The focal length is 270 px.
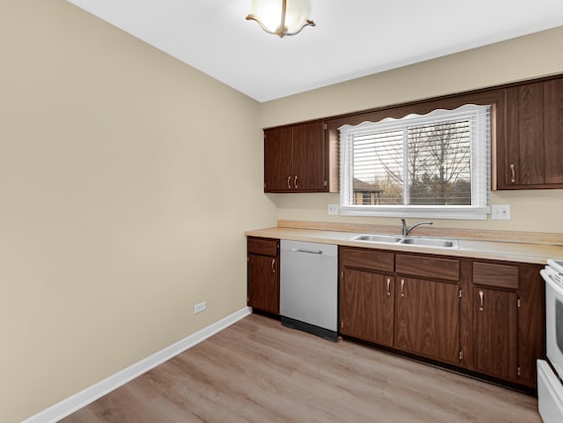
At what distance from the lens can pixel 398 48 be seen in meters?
2.10

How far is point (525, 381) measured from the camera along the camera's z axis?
1642mm

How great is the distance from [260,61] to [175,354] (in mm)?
2615

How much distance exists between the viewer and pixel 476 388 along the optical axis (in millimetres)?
1753

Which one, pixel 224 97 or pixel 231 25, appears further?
pixel 224 97

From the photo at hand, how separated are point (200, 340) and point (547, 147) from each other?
3.21m

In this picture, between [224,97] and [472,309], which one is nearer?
[472,309]

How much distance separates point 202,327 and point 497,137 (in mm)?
2992

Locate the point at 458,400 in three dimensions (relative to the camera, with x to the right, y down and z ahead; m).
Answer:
(1.14, 1.21, 1.66)

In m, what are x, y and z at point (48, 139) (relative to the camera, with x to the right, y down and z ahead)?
(-1.34, -0.42, 1.62)

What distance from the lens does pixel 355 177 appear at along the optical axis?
9.86ft

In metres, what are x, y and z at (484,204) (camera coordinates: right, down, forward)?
(1.79, -0.06, 2.26)

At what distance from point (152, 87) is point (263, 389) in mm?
2381

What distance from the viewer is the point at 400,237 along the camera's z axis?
249 centimetres

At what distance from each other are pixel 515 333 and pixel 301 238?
5.63 feet

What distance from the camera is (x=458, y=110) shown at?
2.33m

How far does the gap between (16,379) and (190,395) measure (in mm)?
932

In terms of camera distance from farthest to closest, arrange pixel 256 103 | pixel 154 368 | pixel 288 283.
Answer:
1. pixel 256 103
2. pixel 288 283
3. pixel 154 368

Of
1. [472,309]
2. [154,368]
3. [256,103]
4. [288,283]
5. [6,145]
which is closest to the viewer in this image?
[6,145]

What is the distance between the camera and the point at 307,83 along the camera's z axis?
9.15 feet

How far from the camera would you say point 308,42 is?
2.05m

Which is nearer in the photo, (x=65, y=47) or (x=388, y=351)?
(x=65, y=47)

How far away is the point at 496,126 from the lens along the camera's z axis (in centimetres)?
202
